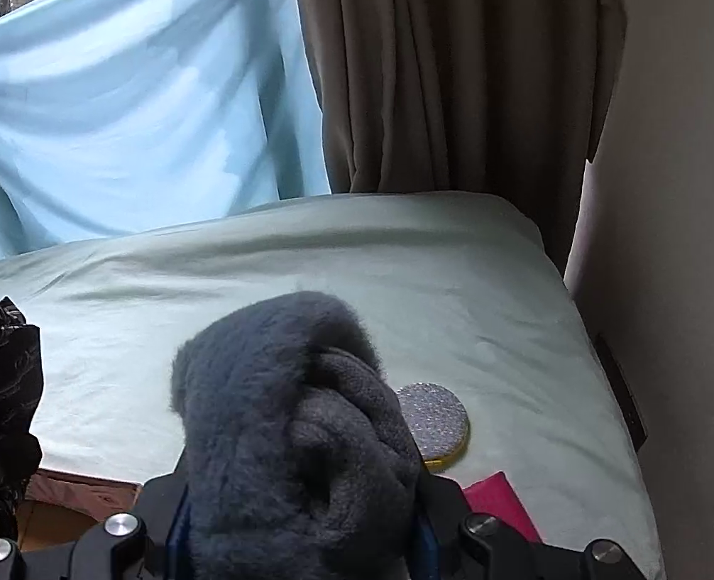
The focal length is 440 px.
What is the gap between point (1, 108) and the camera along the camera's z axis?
742mm

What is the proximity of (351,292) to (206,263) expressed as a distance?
0.241 meters

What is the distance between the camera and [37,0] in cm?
60.5

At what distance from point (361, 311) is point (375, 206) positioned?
0.669ft

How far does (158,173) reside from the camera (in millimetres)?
917

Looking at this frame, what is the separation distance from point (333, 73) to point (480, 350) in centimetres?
46.3

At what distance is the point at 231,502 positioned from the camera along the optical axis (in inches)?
2.99

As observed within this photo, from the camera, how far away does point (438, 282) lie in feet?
1.990

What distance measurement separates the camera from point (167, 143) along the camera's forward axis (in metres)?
0.875

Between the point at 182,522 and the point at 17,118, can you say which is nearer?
the point at 182,522

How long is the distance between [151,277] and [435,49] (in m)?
0.603

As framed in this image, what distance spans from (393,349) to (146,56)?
76.3 centimetres

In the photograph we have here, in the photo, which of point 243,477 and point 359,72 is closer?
point 243,477

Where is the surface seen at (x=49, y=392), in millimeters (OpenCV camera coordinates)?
(-439, 142, 504)

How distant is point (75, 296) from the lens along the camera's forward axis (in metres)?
0.653

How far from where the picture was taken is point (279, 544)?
0.073 meters

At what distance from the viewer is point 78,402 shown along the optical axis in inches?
19.39

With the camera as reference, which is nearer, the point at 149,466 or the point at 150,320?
the point at 149,466

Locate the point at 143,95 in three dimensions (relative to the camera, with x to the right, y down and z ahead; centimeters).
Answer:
(-44.1, -43.1, 79.5)

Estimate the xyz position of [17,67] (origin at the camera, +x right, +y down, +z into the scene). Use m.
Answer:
(-0.751, -0.550, 0.686)

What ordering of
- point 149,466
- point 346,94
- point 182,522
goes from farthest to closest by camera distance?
point 346,94
point 149,466
point 182,522

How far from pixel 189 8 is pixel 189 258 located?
518 mm

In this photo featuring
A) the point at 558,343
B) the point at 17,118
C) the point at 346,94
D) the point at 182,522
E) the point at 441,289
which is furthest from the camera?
the point at 17,118
